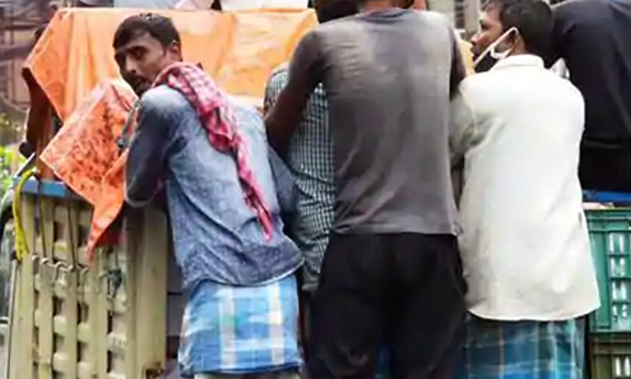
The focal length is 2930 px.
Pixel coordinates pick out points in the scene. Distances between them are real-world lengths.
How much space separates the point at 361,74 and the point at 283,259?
20.7 inches

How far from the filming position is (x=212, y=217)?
7.68 m

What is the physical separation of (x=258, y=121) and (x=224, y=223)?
1.16 ft

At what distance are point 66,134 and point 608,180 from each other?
1.56 metres

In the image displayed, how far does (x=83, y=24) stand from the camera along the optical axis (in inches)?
356

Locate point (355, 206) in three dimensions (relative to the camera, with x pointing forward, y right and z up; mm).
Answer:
(7646, 103, -43)

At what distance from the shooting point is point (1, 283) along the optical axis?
1086 cm

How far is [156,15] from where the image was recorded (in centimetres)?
827

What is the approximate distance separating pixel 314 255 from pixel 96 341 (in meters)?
0.97

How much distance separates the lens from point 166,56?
323 inches

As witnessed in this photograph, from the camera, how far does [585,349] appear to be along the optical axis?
25.9ft

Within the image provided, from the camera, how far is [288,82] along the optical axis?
7.78 meters

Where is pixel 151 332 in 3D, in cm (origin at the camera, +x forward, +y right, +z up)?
(790, -44, -38)

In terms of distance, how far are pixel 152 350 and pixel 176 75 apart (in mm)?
740

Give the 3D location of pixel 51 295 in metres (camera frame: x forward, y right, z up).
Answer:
(9.33, -0.84, -0.34)

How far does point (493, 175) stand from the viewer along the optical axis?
7806 mm

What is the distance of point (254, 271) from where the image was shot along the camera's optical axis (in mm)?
7660

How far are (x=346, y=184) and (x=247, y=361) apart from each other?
54 centimetres

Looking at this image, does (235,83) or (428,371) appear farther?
(235,83)
